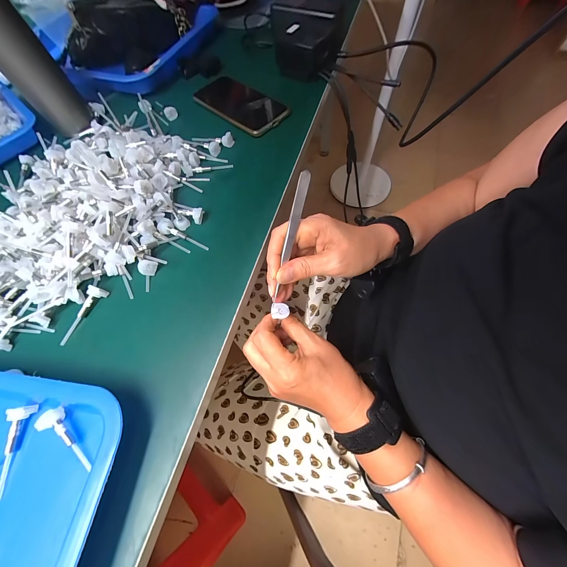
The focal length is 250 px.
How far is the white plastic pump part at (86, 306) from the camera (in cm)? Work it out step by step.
Edges: (107, 291), (59, 345)
Actual span across the line of sight ≈ 7.5 cm
Apparent span = sqrt((107 - 59)^2 + (345 - 291)^2) = 72 px
Depth = focal length * actual span / apparent span = 250 * 7.5 / 72 = 26.0 cm
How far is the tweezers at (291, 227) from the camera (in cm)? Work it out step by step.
Edges: (306, 170), (274, 302)
Actual span across the line of sight ≈ 13.1 cm
Apparent span = sqrt((306 - 274)^2 + (302 - 170)^2) = 136 px
Depth = focal length * actual span / apparent span = 250 * 13.1 / 136 = 24.1 cm
